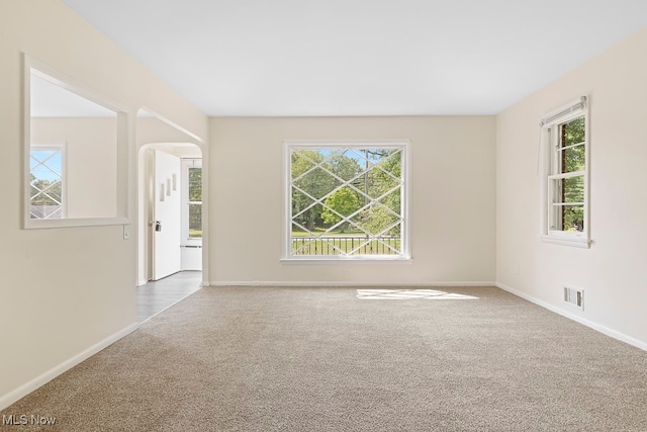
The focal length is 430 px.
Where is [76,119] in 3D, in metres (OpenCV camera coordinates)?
(-3.62, -1.41, 6.29)

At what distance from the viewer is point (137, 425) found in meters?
2.11

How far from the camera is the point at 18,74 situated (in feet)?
8.04

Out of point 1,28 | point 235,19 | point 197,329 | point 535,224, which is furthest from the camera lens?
point 535,224

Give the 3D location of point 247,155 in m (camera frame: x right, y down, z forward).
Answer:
(-1.10, -0.88, 6.20)

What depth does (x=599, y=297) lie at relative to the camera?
3.83 meters

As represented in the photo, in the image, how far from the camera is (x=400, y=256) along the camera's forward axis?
627 cm

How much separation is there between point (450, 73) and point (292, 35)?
177 cm

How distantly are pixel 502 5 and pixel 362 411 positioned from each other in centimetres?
274

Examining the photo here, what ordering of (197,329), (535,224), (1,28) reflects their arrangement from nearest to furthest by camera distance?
(1,28) → (197,329) → (535,224)

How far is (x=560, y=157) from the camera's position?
4672 millimetres

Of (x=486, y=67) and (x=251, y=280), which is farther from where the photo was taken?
(x=251, y=280)

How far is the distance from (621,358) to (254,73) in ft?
13.0

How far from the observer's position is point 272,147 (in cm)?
620

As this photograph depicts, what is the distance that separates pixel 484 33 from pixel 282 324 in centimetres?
303

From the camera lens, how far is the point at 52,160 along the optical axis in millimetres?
6387

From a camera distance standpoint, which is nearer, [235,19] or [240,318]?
[235,19]

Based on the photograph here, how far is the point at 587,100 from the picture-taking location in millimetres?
3998

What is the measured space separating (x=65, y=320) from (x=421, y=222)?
15.0 ft

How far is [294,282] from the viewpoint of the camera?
243 inches

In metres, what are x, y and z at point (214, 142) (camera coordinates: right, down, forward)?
(-1.57, -1.07, 6.19)

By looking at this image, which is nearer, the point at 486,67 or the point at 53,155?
the point at 486,67

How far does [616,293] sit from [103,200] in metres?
6.36
